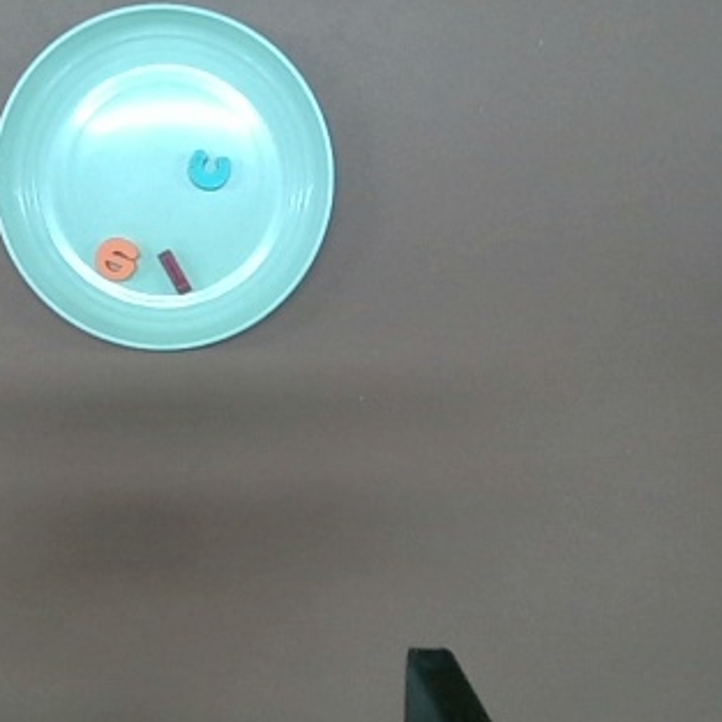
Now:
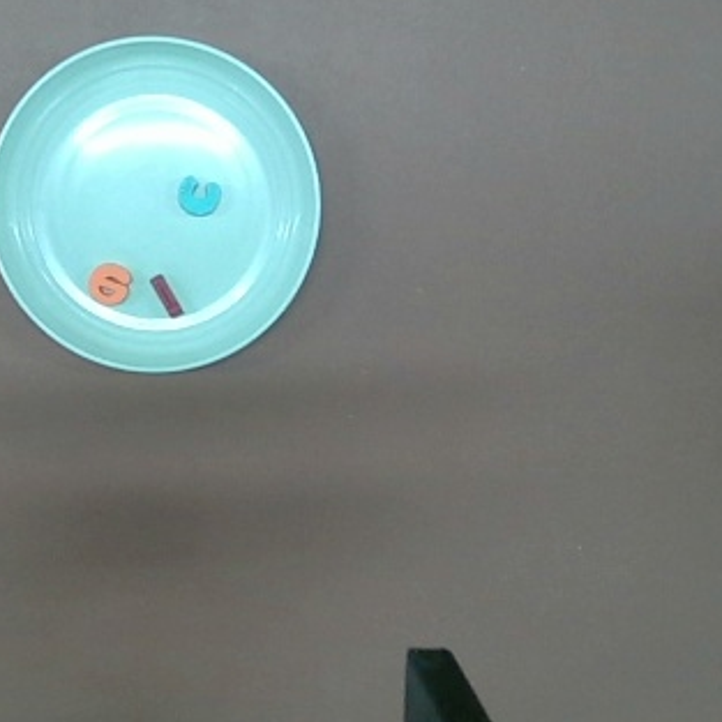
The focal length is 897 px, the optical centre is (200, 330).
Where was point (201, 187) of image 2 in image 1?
[211, 161]
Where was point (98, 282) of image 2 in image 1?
[104, 257]
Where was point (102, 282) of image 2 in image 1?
[109, 257]
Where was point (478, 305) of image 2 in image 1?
[493, 285]
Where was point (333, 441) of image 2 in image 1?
[343, 423]
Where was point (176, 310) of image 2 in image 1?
[184, 286]
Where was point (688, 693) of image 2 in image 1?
[702, 685]
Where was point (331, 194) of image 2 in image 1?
[344, 170]
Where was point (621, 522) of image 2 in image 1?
[636, 510]
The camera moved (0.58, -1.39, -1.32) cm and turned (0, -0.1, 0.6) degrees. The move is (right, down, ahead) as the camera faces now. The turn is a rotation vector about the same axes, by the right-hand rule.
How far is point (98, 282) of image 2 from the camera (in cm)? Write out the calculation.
Match in image 1: (104, 257)
Lens distortion: small
With the camera's turn undone = (104, 257) rotated by (0, 0.1, -0.6) degrees = (105, 258)
Disparity in y = 258 - 282 = -24 px
Pixels from centre = 258 - 330 = -72 px
Depth = (focal length × move down - pixels from centre × move ahead) / disparity = (897 × (-1.39) - (-72) × (-1.32)) / (-24) = (-1246.83 - 95.04) / (-24) = -1341.87 / (-24) = 55.9 cm
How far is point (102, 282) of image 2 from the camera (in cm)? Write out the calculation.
Match in image 1: (109, 257)
Lens distortion: small
With the camera's turn undone = (109, 257) rotated by (0, 0.1, -0.6) degrees = (110, 258)
Disparity in y = 258 - 282 = -24 px
Pixels from centre = 258 - 330 = -72 px
Depth = (focal length × move down - pixels from centre × move ahead) / disparity = (897 × (-1.39) - (-72) × (-1.32)) / (-24) = (-1246.83 - 95.04) / (-24) = -1341.87 / (-24) = 55.9 cm
